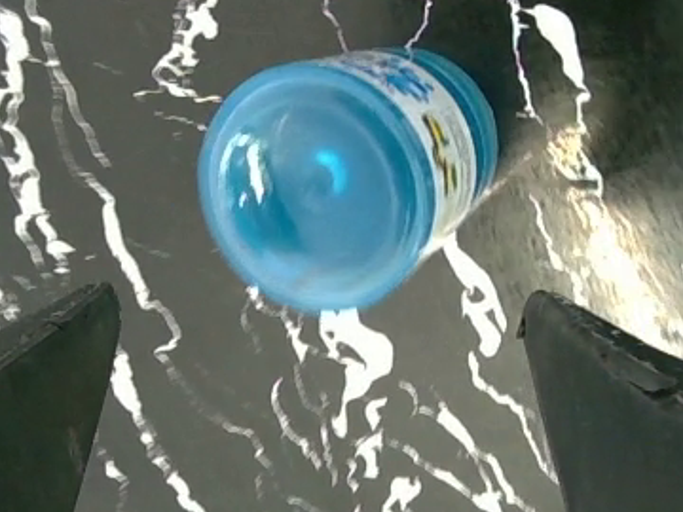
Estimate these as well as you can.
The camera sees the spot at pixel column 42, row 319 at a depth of 12.1 cm.
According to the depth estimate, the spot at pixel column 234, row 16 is 25.7 cm from the camera.
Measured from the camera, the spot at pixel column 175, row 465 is 34.6 cm away.
